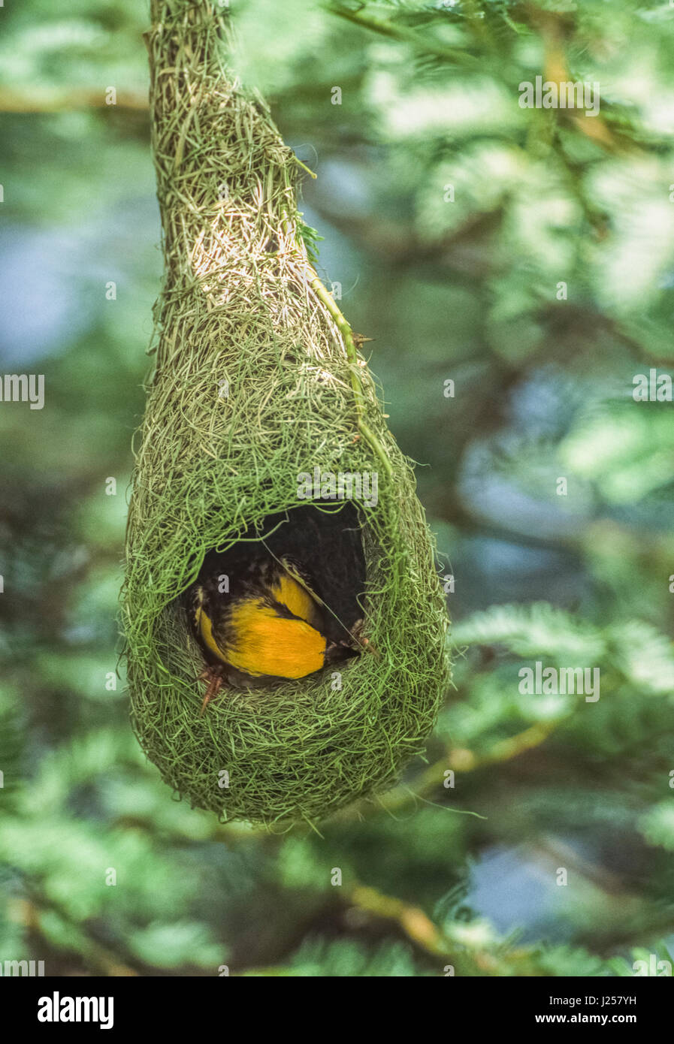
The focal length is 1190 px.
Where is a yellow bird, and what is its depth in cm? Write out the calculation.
Position in the image: (275, 607)
Edge pixels: (202, 674), (361, 543)
Size in the image = √((361 − 202)² + (674 − 543)²) = 206 px
Actual size ≈ 8.0 cm
Depth = focal length × actual size / size in the image = 1190 × 8.0 / 206 = 46.2 cm
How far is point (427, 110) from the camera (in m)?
0.432
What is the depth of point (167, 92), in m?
0.435
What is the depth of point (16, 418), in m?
0.645
